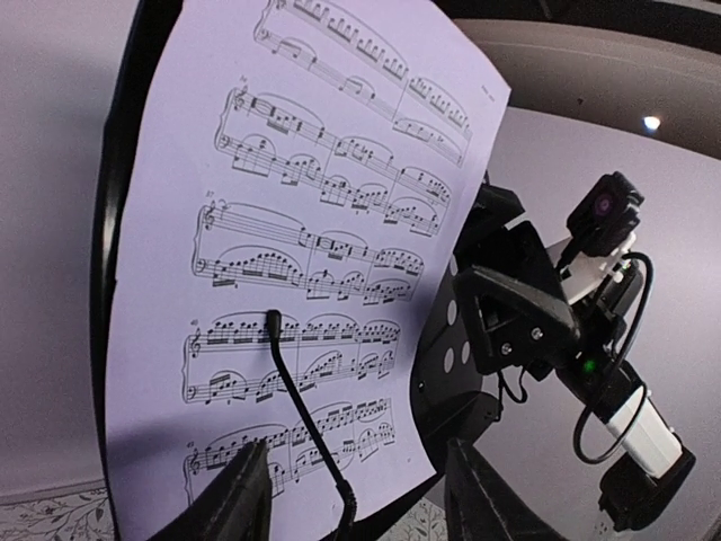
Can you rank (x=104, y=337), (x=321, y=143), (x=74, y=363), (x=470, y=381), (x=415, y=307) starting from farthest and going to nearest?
(x=74, y=363)
(x=470, y=381)
(x=415, y=307)
(x=321, y=143)
(x=104, y=337)

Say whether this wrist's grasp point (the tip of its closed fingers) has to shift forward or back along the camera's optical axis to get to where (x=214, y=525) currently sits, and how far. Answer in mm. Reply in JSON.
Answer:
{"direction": "back", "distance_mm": 37}

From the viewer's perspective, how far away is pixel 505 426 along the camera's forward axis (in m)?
0.752

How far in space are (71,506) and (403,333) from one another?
0.684 meters

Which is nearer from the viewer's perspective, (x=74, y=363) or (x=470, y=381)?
(x=470, y=381)

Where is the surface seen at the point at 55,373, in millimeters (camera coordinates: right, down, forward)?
(-473, 169, 458)

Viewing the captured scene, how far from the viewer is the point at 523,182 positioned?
772 mm

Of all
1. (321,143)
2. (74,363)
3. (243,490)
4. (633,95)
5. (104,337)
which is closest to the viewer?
(243,490)

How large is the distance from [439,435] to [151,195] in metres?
0.281

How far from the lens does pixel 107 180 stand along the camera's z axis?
0.325 feet

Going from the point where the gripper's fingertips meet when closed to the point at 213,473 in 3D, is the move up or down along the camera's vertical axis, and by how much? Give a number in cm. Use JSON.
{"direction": "down", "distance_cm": 3.2}

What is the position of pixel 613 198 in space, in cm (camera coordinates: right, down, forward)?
(16.7, -4.3, 21.0)

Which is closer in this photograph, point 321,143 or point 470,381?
point 321,143

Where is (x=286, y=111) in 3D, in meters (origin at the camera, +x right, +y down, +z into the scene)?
(-0.027, -0.060, 0.139)

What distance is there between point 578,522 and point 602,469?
0.144 m

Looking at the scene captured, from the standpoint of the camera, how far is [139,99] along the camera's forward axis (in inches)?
4.00

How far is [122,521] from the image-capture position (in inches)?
3.85

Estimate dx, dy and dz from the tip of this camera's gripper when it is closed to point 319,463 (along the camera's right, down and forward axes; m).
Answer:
(-0.020, 0.050, 0.086)

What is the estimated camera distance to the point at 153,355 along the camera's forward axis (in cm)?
11.5

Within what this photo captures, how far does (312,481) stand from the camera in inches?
6.85

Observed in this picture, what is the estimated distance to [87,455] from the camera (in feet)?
1.713

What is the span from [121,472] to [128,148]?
0.108 m

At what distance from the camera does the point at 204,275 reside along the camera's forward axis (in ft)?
0.427

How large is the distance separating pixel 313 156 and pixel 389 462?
18.8cm

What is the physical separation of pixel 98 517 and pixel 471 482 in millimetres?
725

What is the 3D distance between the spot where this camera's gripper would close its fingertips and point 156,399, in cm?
7.3

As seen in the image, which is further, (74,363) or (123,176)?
(74,363)
